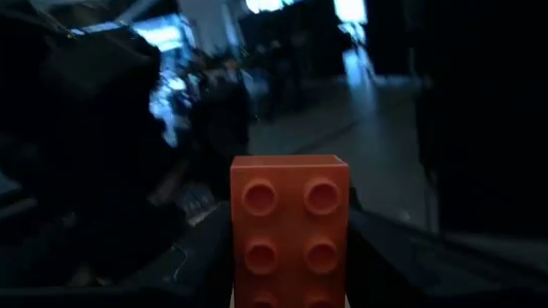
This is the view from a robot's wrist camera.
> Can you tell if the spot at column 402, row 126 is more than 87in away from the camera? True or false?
True.
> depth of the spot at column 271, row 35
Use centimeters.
494.9cm.
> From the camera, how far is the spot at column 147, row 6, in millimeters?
4787mm.
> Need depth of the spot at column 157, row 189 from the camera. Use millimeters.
197mm.
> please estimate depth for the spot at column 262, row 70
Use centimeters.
505.9cm.
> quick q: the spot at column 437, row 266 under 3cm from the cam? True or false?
False.
